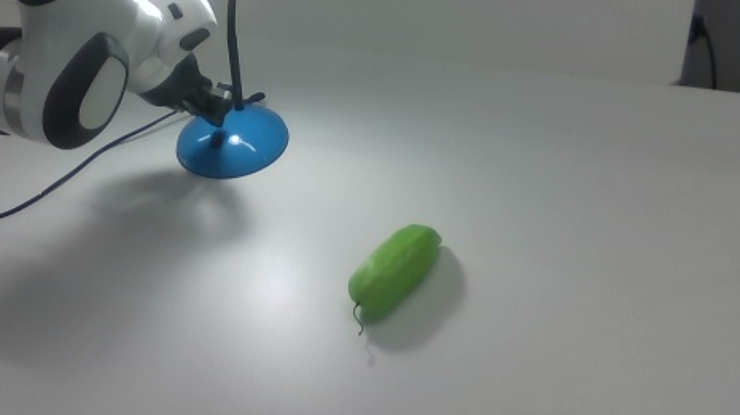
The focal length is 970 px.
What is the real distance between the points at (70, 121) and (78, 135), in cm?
2.2
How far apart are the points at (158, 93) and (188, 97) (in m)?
0.06
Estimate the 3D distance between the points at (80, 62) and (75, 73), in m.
0.01
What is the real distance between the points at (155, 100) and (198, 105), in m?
0.07
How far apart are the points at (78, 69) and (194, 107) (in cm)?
24.2
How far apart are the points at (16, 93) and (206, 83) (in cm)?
24.9
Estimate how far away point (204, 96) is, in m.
1.05
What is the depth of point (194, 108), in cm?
108.2
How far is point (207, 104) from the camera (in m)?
1.11
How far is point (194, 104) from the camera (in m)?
1.07
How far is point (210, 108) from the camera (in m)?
1.10
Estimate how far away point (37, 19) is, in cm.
84.7
